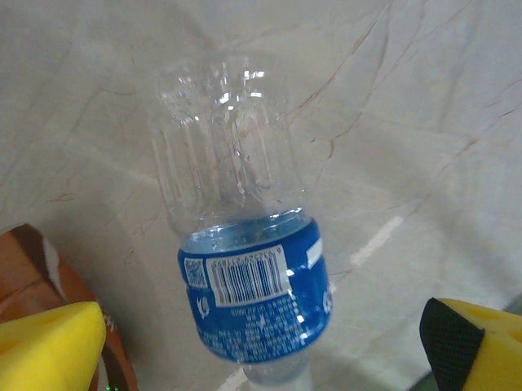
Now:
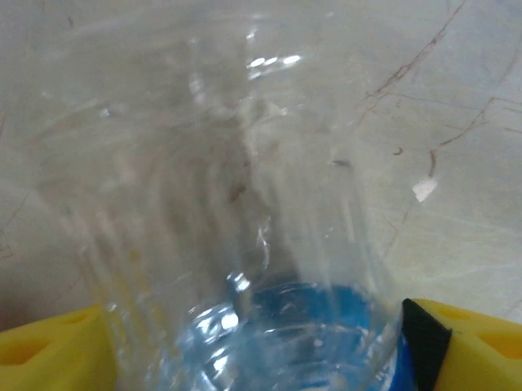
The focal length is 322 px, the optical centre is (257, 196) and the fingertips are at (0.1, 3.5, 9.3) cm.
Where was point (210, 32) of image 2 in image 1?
[230, 62]
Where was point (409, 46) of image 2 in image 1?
[316, 83]
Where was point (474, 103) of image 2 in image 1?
[351, 115]
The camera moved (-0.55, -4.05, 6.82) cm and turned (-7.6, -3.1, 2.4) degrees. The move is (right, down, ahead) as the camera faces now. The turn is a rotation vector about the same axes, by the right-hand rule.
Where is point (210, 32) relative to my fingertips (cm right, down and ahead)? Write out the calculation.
Match in image 1: (230, 62)
Lens distortion: too large to triangulate
Estimated depth ≈ 9.2 cm
Right of the camera = (x - centre x) × depth / focal length = (210 - 257) × 9.2 / 322 = -1.3 cm
Down from the camera = (y - centre y) × depth / focal length = (32 - 196) × 9.2 / 322 = -4.7 cm
From the fingertips = (right, down, depth) - fingertips = (-1.3, -4.7, 9.2) - (0.1, 3.5, 9.3) = (-1.4, -8.2, -0.1) cm
If I closed now, would that point be between the fingertips? no
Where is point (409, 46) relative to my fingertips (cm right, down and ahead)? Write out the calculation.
Match in image 1: (316, 83)
Lens distortion: small
With the camera's turn undone = (316, 83) rotated by (7.6, 3.1, -2.4) degrees = (332, 28)
Parallax in x = 332 - 409 = -77 px
Pixels from centre = 332 - 257 = 75 px
Depth = (focal length × move right - pixels from centre × move ahead) / parallax = (322 × (-0.55) - 75 × 6.82) / (-77) = (-177.1 - 511.5) / (-77) = -688.6 / (-77) = 8.9 cm
Right of the camera = (x - centre x) × depth / focal length = (409 - 257) × 8.9 / 322 = 4.2 cm
Down from the camera = (y - centre y) × depth / focal length = (46 - 196) × 8.9 / 322 = -4.1 cm
From the fingertips = (right, down, depth) - fingertips = (4.2, -4.1, 8.9) - (0.1, 3.5, 9.3) = (4.1, -7.6, -0.4) cm
If I closed now, would that point be between the fingertips? no
